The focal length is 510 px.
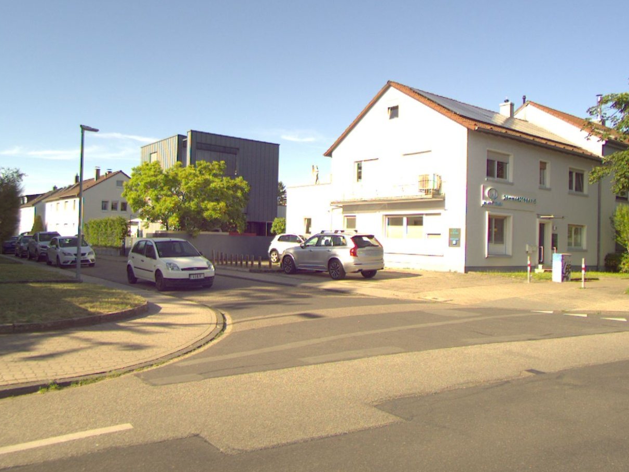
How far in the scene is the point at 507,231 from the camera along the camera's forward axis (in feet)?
83.0

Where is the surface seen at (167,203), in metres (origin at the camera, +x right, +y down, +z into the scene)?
(-8.64, -1.85, 29.24)

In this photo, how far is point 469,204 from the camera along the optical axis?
23409 mm

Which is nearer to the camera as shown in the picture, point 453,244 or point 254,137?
point 453,244

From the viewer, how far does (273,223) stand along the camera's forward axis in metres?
41.5

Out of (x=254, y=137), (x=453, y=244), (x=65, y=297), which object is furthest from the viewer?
(x=254, y=137)

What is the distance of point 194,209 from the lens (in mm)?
31764

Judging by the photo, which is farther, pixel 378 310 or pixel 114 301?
pixel 378 310

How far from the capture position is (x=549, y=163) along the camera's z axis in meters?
28.0

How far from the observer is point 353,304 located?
38.8 ft

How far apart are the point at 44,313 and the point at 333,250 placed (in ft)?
43.4

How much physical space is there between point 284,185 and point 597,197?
18.1 meters

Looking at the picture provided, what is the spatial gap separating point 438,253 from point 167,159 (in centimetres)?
2633

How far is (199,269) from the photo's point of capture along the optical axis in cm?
1439

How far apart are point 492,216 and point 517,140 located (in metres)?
3.94

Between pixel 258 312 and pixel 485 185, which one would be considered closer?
pixel 258 312

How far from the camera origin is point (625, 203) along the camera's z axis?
34.1 metres

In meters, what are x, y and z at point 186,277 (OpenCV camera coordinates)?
(-3.65, 1.14, 14.19)

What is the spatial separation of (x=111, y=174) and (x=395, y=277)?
52.8 m

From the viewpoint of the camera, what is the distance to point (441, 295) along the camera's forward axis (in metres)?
15.0

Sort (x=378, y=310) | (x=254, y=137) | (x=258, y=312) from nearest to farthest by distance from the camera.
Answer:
(x=258, y=312)
(x=378, y=310)
(x=254, y=137)

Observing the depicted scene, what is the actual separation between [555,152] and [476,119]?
21.6 ft

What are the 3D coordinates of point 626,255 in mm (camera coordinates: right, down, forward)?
(17577, 1008, 31561)
